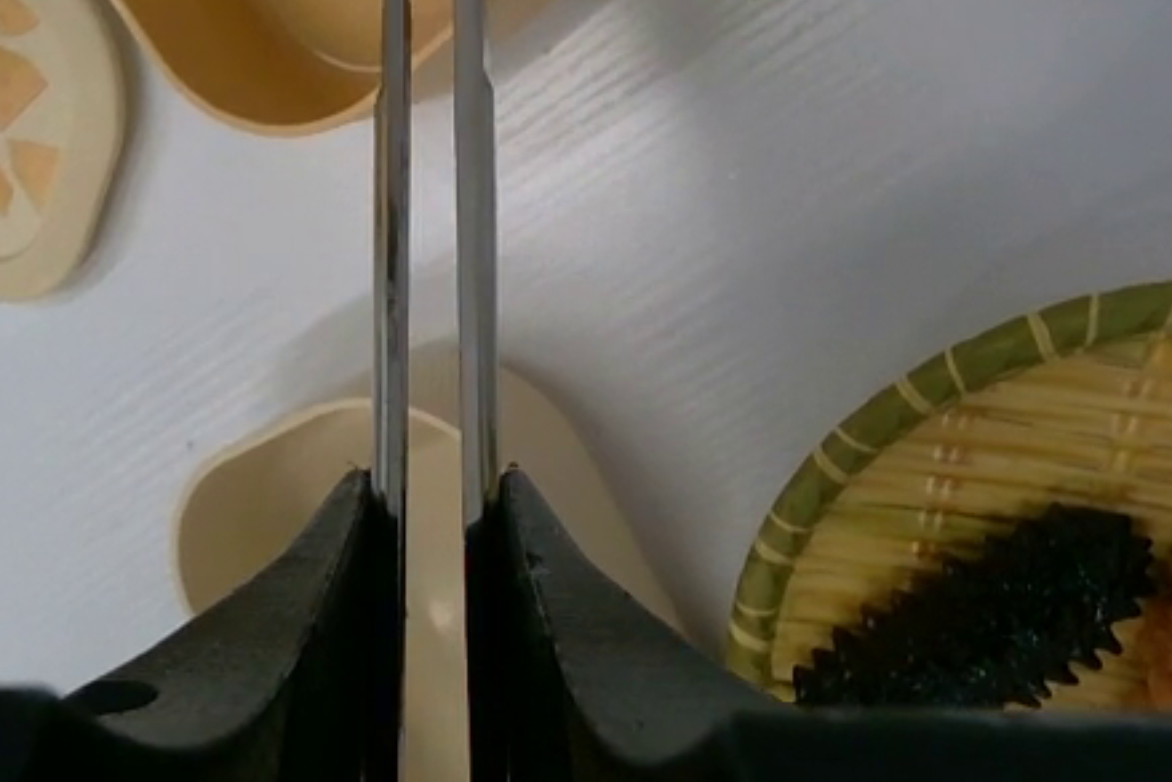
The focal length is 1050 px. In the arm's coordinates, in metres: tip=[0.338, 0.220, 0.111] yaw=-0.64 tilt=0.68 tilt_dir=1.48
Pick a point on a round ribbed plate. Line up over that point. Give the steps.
Round ribbed plate: pixel (1159, 404)
Where the gripper would land: (604, 321)
Offset right in the picture ≈ 0.104 m
Offset up in the picture ≈ 0.003 m
Picture right, in the arm's axes = (cos(yaw), sin(yaw)) = (cos(-0.64), sin(-0.64)) = (0.802, -0.597)
Picture up, in the arm's axes = (-sin(yaw), cos(yaw)) = (0.597, 0.802)
Move = offset right × picture right + offset up × picture up = 0.104 × (0.802, -0.597) + 0.003 × (0.597, 0.802) = (0.085, -0.060) m
Goal = tip + move = (0.338, 0.220) + (0.085, -0.060) = (0.423, 0.160) m
Length of the move = √(0.085² + (-0.060)²) = 0.104 m
Lined up before the move (within 0.02 m)? 0.104 ≥ 0.02, so no
